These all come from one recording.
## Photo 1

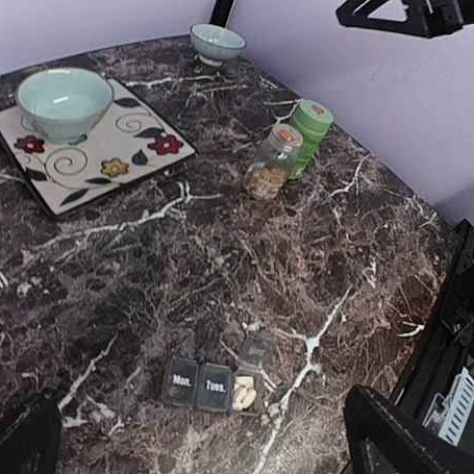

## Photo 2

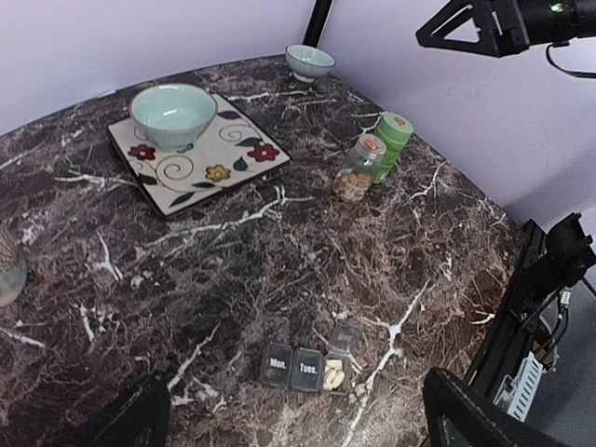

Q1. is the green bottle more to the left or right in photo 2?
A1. right

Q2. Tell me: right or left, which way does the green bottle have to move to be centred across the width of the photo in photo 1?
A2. left

